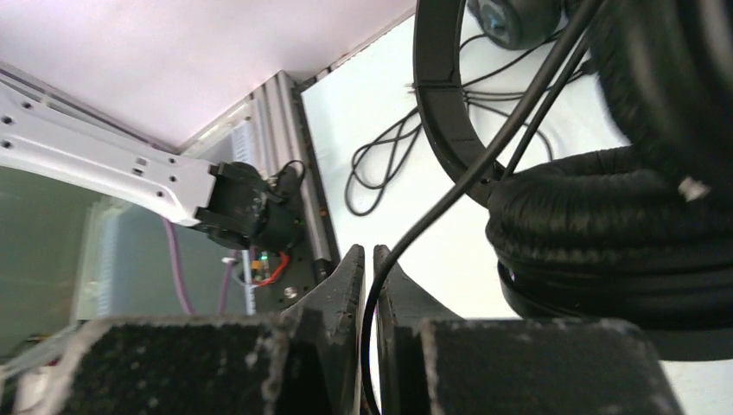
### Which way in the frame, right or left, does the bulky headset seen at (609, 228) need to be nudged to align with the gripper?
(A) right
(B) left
(B) left

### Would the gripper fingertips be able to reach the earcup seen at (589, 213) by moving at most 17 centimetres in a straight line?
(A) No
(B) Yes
(B) Yes

